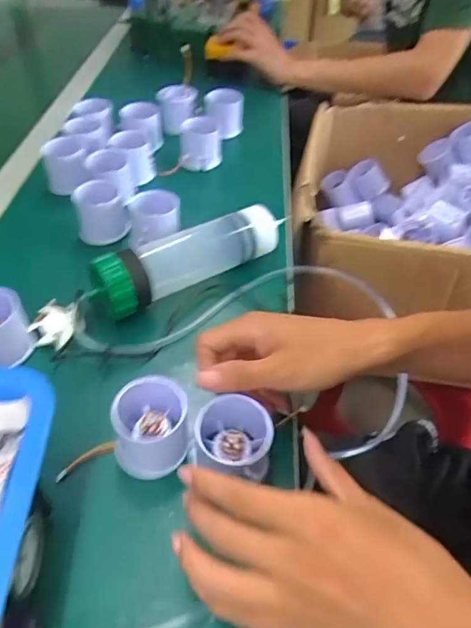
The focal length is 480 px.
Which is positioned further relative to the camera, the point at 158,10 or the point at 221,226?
the point at 158,10

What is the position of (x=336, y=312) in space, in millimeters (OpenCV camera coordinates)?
(132, -2, 638)

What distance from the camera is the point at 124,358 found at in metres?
0.425

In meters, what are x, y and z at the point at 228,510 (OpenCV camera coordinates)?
(-0.004, 0.111, 0.280)

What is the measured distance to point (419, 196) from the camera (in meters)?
0.830

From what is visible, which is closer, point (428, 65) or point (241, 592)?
point (241, 592)

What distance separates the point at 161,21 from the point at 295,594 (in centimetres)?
99.0

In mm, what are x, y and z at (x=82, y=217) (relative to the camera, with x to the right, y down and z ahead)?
(-179, -113, 551)

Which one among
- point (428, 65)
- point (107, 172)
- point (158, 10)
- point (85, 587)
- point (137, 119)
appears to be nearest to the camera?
point (85, 587)

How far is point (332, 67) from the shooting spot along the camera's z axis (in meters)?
0.841

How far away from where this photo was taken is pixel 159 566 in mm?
329

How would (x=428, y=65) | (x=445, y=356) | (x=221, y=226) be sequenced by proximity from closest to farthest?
(x=445, y=356) < (x=221, y=226) < (x=428, y=65)

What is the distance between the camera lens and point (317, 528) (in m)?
0.257

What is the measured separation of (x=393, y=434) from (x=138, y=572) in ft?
1.046

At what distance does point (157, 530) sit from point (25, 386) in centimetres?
14.0

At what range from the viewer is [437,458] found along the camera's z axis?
51.7 centimetres

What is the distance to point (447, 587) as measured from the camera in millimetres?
249

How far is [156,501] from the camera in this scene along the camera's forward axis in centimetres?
36.0

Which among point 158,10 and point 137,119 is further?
point 158,10

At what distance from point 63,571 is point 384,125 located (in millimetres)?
821

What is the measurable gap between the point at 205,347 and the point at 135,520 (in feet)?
0.434

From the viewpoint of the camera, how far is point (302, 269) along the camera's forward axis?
0.520 metres

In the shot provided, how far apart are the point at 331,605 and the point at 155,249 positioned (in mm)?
311
